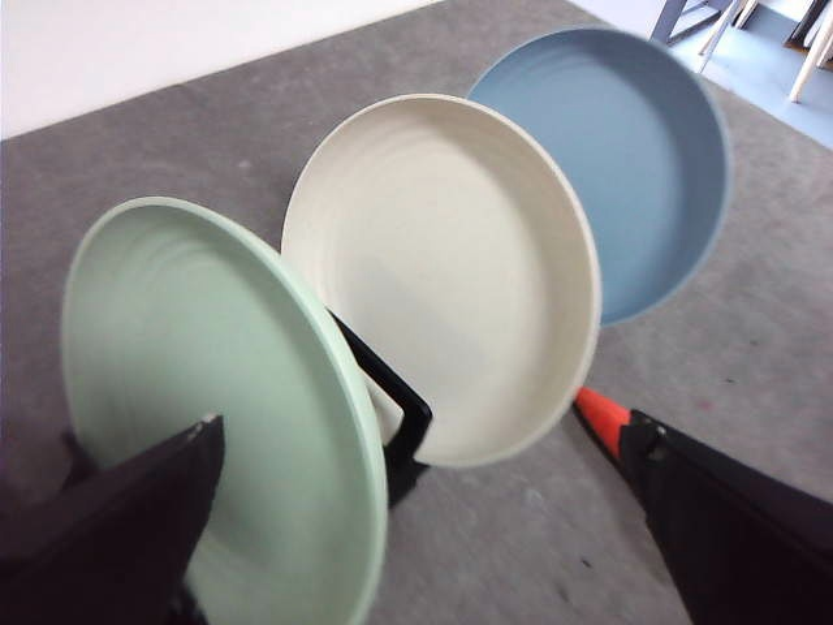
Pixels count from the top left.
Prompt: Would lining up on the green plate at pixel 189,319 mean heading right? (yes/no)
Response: No.

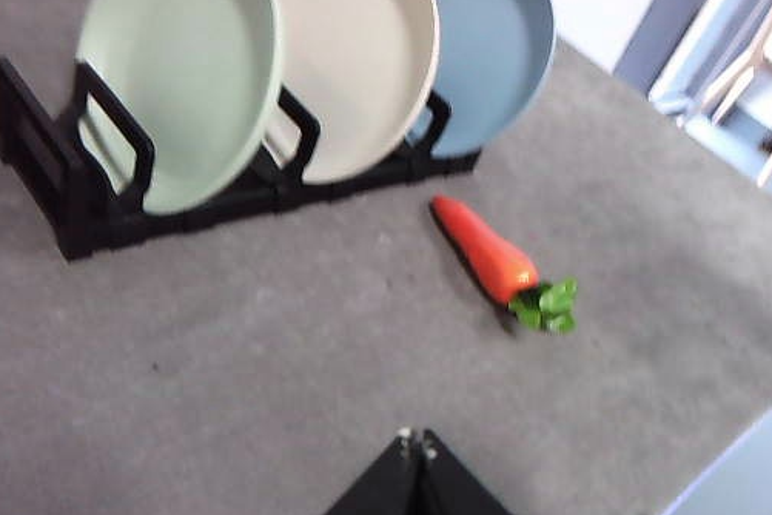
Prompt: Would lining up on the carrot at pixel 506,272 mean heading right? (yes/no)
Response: Yes.

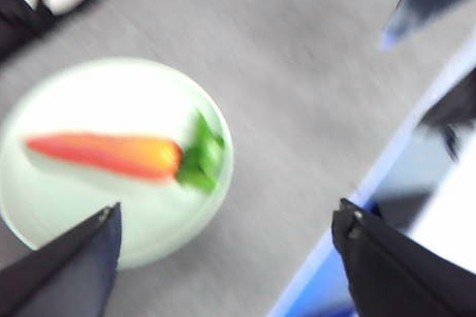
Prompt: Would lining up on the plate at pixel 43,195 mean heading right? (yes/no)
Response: No.

